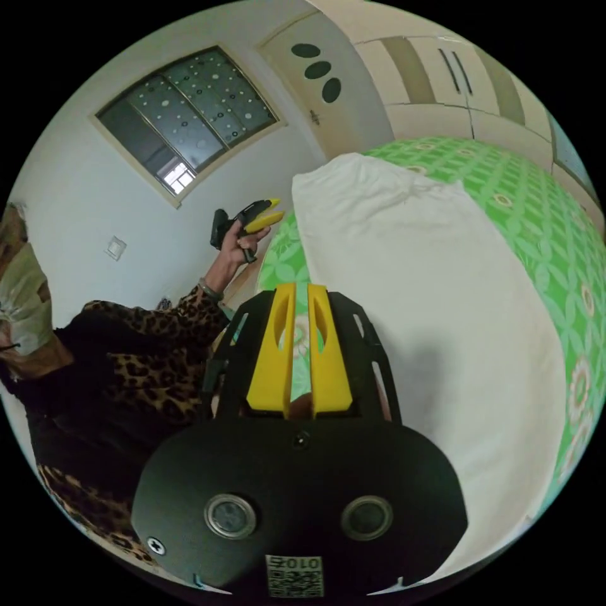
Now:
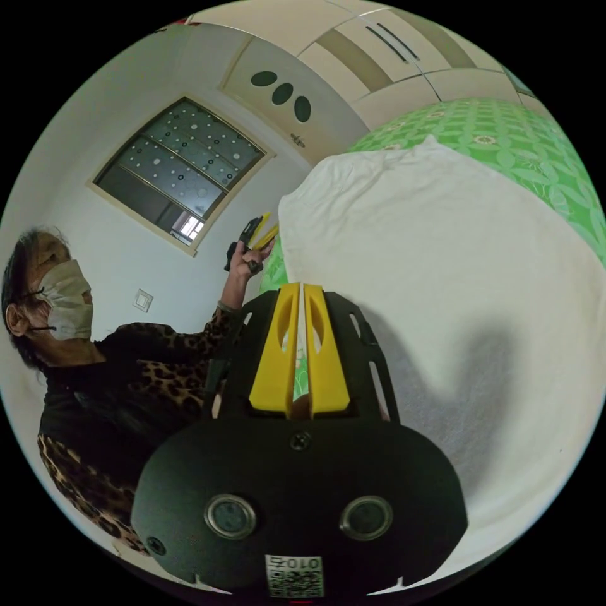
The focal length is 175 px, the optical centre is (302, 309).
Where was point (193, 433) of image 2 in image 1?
on the gripper
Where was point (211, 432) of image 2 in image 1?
on the gripper
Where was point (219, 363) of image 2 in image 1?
on the gripper
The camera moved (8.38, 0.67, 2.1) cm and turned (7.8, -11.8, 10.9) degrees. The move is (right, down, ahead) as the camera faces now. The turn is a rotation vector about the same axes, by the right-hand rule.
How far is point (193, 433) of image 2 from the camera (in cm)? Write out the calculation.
Match in image 1: it moves with the camera, so can't triangulate
Estimated depth ≈ 4.3 cm
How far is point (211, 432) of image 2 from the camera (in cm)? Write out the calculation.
Match in image 1: it moves with the camera, so can't triangulate
Estimated depth ≈ 4.4 cm
